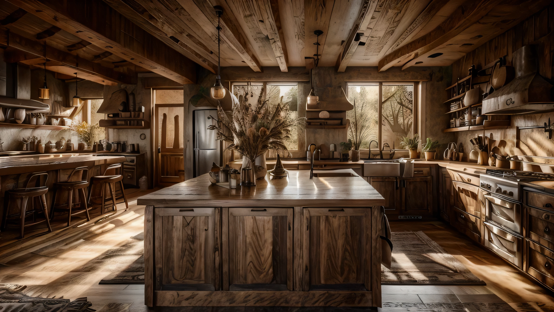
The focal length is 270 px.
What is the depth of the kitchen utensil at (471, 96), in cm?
427.3
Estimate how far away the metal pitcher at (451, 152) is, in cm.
514.8
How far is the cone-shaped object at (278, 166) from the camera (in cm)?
306.8
